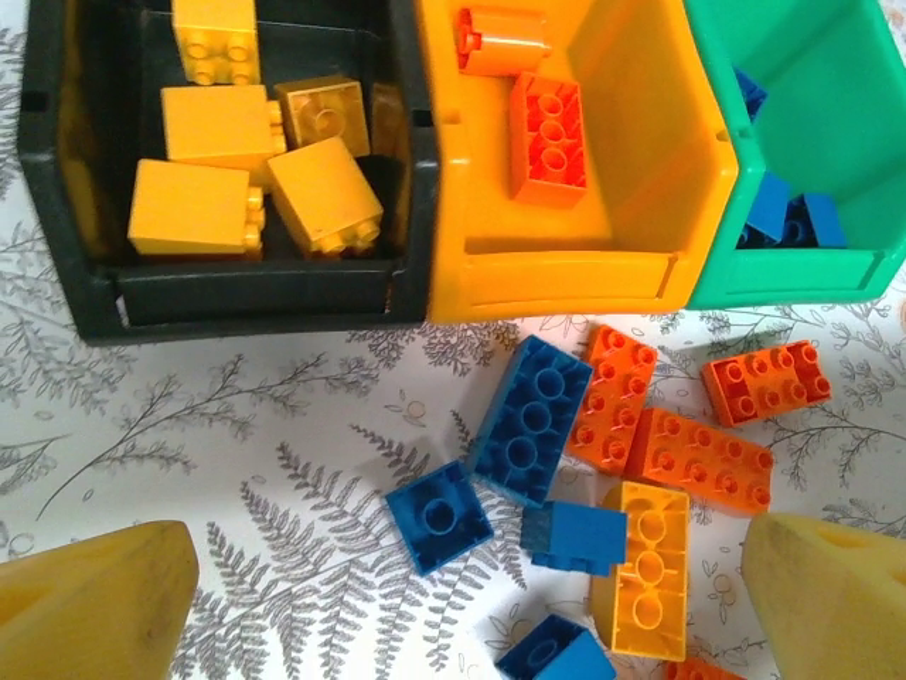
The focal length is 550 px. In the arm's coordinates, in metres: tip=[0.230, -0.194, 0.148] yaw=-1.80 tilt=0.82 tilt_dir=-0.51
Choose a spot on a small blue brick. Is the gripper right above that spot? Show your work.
Small blue brick: at (439, 516)
Spot straight below the gripper: (370, 537)
Offset right in the picture ≈ 0.023 m
Offset up in the picture ≈ 0.007 m
Picture right, in the arm's axes = (cos(yaw), sin(yaw)) = (cos(-1.80), sin(-1.80)) = (-0.227, -0.974)
Picture up, in the arm's axes = (-sin(yaw), cos(yaw)) = (0.974, -0.227)
Move = offset right × picture right + offset up × picture up = 0.023 × (-0.227, -0.974) + 0.007 × (0.974, -0.227) = (0.002, -0.024) m
New position = tip + move = (0.230, -0.194) + (0.002, -0.024) = (0.232, -0.218) m
Length of the move = √(0.002² + (-0.024)²) = 0.024 m
Lined up (within 0.02 m)? 0.024 ≥ 0.02, so no
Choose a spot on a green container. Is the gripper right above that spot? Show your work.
Green container: at (828, 131)
Spot straight below the gripper: (370, 537)
Offset right in the picture ≈ 0.231 m
Offset up in the picture ≈ 0.203 m
Picture right, in the arm's axes = (cos(yaw), sin(yaw)) = (cos(-1.80), sin(-1.80)) = (-0.227, -0.974)
Picture up, in the arm's axes = (-sin(yaw), cos(yaw)) = (0.974, -0.227)
Move = offset right × picture right + offset up × picture up = 0.231 × (-0.227, -0.974) + 0.203 × (0.974, -0.227) = (0.145, -0.271) m
New position = tip + move = (0.230, -0.194) + (0.145, -0.271) = (0.375, -0.465) m
Length of the move = √(0.145² + (-0.271)²) = 0.307 m
Lined up (within 0.02 m)? 0.307 ≥ 0.02, so no
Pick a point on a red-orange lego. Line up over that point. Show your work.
Red-orange lego: at (766, 383)
Spot straight below the gripper: (370, 537)
Offset right in the picture ≈ 0.183 m
Offset up in the picture ≈ 0.067 m
Picture right, in the arm's axes = (cos(yaw), sin(yaw)) = (cos(-1.80), sin(-1.80)) = (-0.227, -0.974)
Picture up, in the arm's axes = (-sin(yaw), cos(yaw)) = (0.974, -0.227)
Move = offset right × picture right + offset up × picture up = 0.183 × (-0.227, -0.974) + 0.067 × (0.974, -0.227) = (0.024, -0.193) m
New position = tip + move = (0.230, -0.194) + (0.024, -0.193) = (0.254, -0.387) m
Length of the move = √(0.024² + (-0.193)²) = 0.194 m
Lined up before moving (within 0.02 m)? 0.194 ≥ 0.02, so no
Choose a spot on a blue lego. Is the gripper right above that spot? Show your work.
Blue lego: at (535, 403)
Spot straight below the gripper: (370, 537)
Offset right in the picture ≈ 0.062 m
Offset up in the picture ≈ 0.051 m
Picture right, in the arm's axes = (cos(yaw), sin(yaw)) = (cos(-1.80), sin(-1.80)) = (-0.227, -0.974)
Picture up, in the arm's axes = (-sin(yaw), cos(yaw)) = (0.974, -0.227)
Move = offset right × picture right + offset up × picture up = 0.062 × (-0.227, -0.974) + 0.051 × (0.974, -0.227) = (0.036, -0.072) m
New position = tip + move = (0.230, -0.194) + (0.036, -0.072) = (0.266, -0.266) m
Length of the move = √(0.036² + (-0.072)²) = 0.080 m
Lined up (within 0.02 m)? 0.080 ≥ 0.02, so no
